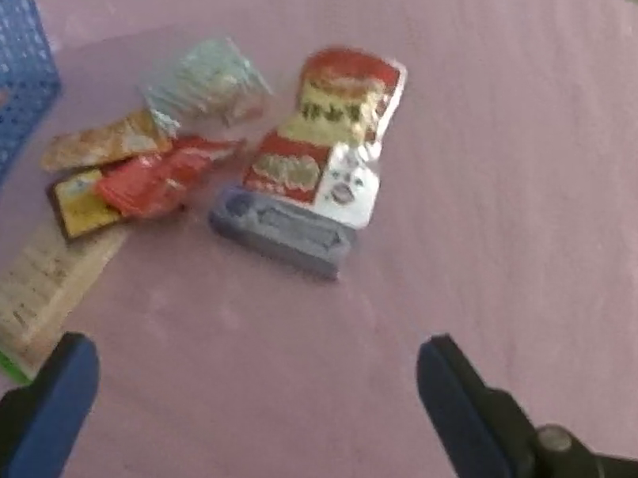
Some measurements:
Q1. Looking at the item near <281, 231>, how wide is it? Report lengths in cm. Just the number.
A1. 3.2

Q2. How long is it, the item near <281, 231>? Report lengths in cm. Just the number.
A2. 8.0

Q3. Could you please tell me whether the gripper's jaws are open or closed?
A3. The gripper's jaws are open.

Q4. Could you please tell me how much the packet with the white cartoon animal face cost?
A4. I can't tell from the photo.

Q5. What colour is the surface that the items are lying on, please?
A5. Dusty pink

